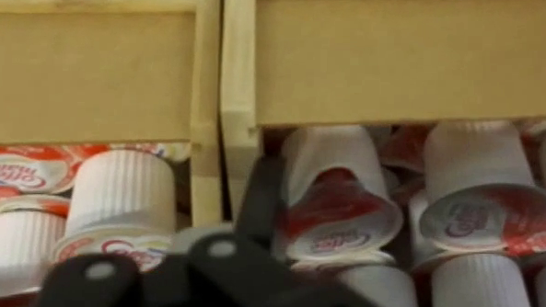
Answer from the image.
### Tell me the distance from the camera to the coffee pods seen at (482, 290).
approximately 186 millimetres

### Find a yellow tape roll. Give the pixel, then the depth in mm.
I don't see a yellow tape roll.

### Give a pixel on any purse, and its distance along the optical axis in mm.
I can't see the purse here.

